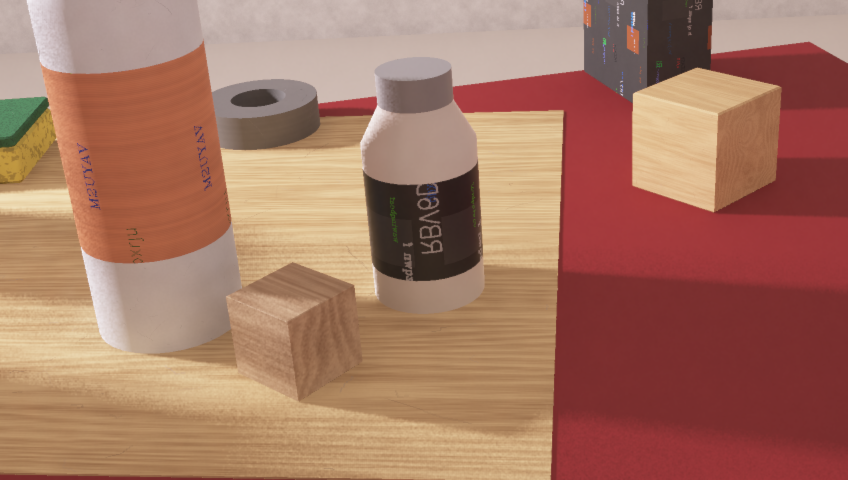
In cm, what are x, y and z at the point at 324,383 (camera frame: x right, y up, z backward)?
(-3.7, -5.3, -43.3)

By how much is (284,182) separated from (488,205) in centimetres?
11.4

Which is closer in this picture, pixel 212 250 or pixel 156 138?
pixel 156 138

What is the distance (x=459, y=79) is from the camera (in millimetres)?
3507

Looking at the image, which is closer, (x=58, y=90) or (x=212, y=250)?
(x=58, y=90)

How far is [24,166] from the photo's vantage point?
0.640 meters

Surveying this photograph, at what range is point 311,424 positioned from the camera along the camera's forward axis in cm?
41.2

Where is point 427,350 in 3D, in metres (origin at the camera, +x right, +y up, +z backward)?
(0.001, -0.042, -0.451)

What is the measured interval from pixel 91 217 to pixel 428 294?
13.4cm

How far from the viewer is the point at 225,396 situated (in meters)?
0.432

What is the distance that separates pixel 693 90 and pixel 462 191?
154 mm

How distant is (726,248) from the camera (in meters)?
0.512

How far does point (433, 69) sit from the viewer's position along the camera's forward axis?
45.3 cm

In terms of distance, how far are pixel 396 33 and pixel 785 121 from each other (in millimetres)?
3410

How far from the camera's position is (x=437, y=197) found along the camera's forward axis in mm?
455

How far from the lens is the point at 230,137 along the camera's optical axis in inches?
25.93

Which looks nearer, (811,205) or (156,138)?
(156,138)
